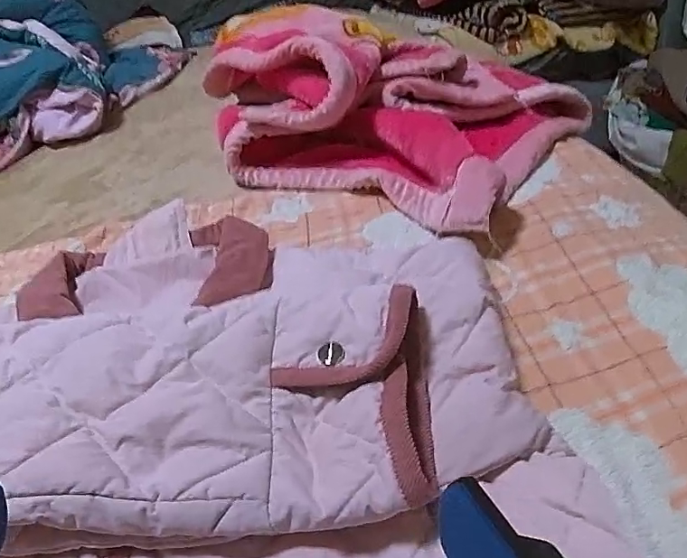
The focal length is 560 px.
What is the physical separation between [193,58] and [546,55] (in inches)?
38.83

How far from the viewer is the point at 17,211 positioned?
0.759m

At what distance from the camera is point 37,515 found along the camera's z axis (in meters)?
0.233

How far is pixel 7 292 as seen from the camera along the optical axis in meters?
0.544

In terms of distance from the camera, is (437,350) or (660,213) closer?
(437,350)

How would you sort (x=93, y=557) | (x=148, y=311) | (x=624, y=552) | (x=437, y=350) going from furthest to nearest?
(x=148, y=311) > (x=437, y=350) > (x=93, y=557) > (x=624, y=552)

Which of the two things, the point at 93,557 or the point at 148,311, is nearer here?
the point at 93,557

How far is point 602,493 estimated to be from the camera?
0.837 feet

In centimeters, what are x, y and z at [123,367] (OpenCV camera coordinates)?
(-12.8, 5.1, 30.3)

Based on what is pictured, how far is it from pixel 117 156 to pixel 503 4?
111.1 centimetres

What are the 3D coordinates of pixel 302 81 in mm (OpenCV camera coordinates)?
(-44, -249, 671)

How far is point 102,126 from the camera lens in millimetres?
1057

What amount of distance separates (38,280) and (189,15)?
5.077ft

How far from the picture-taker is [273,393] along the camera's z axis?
0.965 ft

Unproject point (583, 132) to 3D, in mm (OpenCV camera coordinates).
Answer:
(357, -215, 739)

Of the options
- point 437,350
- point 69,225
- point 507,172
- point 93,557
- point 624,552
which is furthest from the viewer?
point 69,225

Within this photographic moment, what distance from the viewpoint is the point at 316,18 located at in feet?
2.668

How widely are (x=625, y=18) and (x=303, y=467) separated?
5.569 feet

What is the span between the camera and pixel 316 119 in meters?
0.628

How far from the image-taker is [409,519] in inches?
10.26

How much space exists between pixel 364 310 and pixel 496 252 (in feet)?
0.736

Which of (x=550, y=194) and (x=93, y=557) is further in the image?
(x=550, y=194)

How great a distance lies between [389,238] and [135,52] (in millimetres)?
1091
